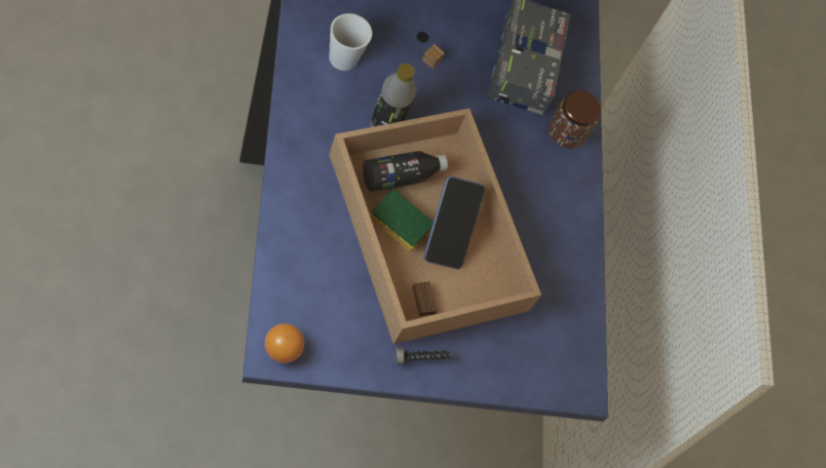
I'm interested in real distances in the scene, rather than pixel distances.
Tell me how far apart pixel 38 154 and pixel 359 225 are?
4.305 feet

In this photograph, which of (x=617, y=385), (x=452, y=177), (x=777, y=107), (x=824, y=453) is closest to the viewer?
(x=452, y=177)

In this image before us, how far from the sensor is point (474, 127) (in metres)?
2.459

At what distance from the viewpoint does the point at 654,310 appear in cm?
266.8

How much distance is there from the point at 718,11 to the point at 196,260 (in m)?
1.446

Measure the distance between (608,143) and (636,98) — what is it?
0.186 meters

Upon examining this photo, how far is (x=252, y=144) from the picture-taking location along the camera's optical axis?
11.094ft

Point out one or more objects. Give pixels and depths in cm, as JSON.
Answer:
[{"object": "bottle", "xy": [394, 97], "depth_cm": 237.5}, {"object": "cup", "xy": [348, 40], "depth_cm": 254.3}]

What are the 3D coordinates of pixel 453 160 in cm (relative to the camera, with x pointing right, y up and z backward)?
(7.5, 13.7, -250.4)

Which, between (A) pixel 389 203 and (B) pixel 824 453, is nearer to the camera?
(A) pixel 389 203

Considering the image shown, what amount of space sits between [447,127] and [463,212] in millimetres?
192

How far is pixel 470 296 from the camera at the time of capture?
94.17 inches

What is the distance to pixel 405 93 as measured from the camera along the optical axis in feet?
7.775

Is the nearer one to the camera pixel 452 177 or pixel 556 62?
pixel 452 177

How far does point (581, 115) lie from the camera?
2489 mm

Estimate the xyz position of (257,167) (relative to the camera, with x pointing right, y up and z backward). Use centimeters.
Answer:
(-40.0, 17.2, -347.1)

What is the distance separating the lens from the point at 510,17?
8.479 ft

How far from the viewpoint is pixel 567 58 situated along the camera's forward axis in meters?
2.661
